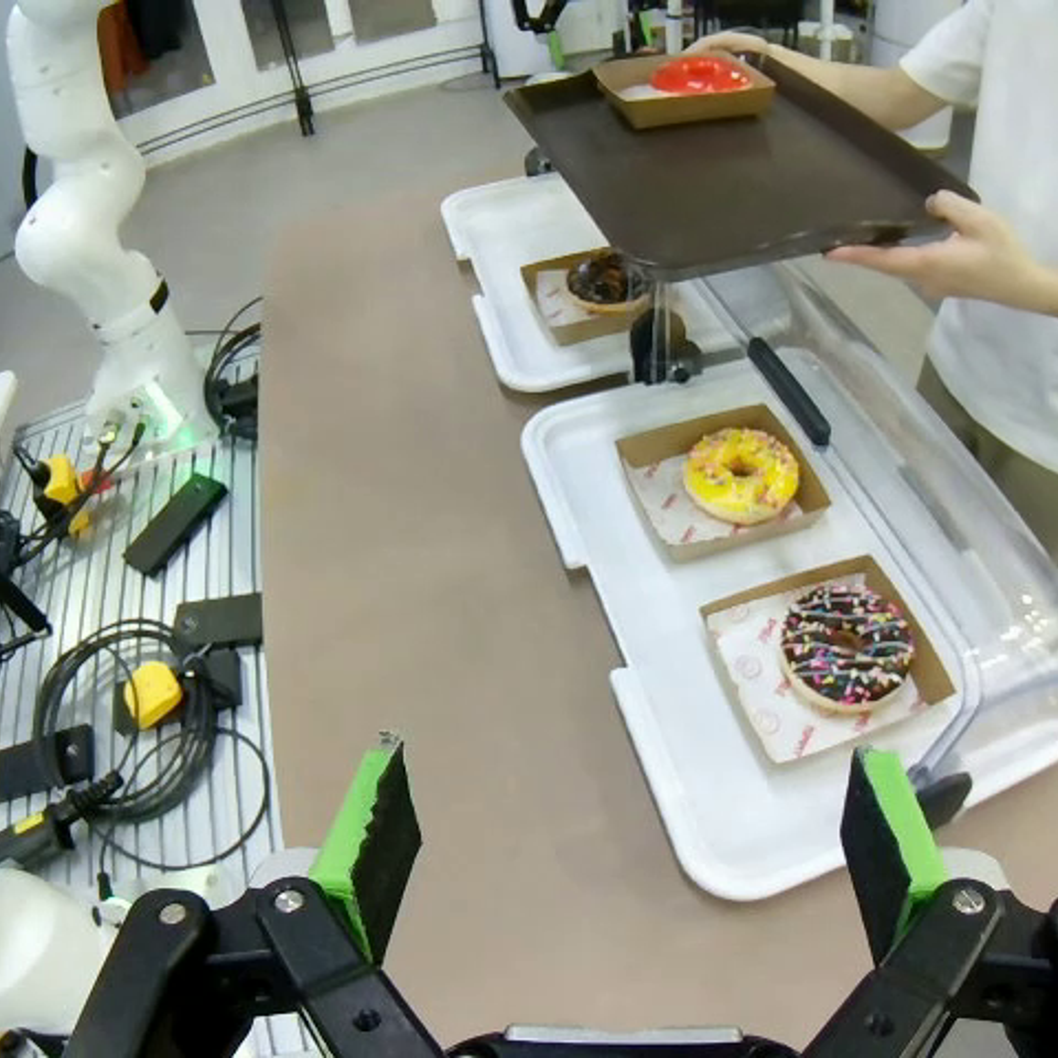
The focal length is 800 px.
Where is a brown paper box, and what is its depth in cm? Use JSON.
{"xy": [666, 441], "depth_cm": 68.5}
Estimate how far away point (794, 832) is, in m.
0.477
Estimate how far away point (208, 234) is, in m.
2.823
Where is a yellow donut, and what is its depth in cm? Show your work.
Pixel: (739, 472)
Edges: (688, 457), (794, 493)
Size in pixels = √((794 - 688)² + (493 - 457)²) = 112 px
Actual size ≈ 9.2 cm
Depth = focal length · actual size / size in pixels = 800 · 9.2 / 112 = 65.7 cm
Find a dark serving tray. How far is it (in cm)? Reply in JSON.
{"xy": [710, 197], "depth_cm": 56.2}
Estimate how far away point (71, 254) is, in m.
0.735
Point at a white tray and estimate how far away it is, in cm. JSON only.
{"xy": [750, 821], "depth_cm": 48.7}
